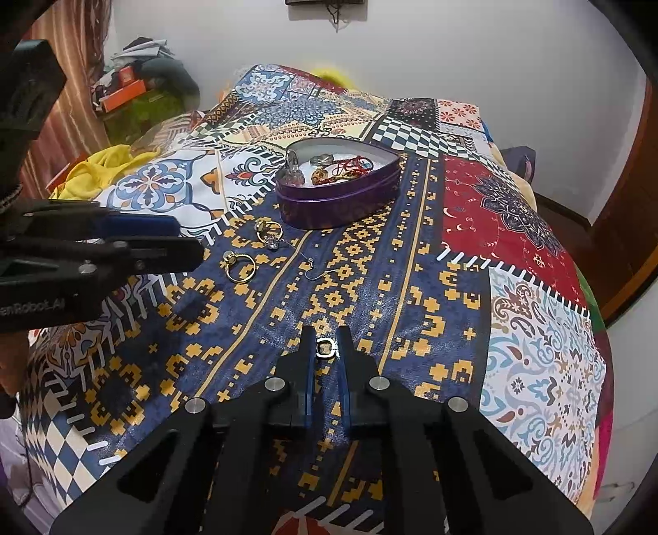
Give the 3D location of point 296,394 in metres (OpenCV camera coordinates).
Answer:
(-0.008, 0.039, 0.075)

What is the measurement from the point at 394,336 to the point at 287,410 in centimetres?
6.8

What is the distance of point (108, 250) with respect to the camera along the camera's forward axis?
0.08 meters

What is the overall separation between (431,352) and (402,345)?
0.58 inches

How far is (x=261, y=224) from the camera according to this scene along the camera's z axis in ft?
0.60

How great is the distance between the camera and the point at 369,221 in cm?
18.1

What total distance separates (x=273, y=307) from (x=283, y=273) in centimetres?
2.5

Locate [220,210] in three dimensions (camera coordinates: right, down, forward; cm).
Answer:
(-8.3, -5.2, 19.6)

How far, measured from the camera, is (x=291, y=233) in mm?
177

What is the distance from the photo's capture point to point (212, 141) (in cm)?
26.8

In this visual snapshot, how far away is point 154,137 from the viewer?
0.85 m

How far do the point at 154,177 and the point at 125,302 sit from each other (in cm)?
14.2

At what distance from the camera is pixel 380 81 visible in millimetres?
1047

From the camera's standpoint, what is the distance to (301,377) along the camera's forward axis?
0.08 metres

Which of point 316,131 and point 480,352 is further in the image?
point 316,131

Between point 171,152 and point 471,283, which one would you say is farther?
point 171,152

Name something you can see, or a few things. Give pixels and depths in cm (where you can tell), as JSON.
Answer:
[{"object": "thin wire earring hook", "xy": [313, 276]}, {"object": "patchwork cloth", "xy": [514, 329], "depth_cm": 10.7}, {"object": "small silver ring", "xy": [325, 348]}, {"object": "purple heart-shaped tin", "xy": [341, 202], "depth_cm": 16.7}]

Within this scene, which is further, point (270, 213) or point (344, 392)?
point (270, 213)
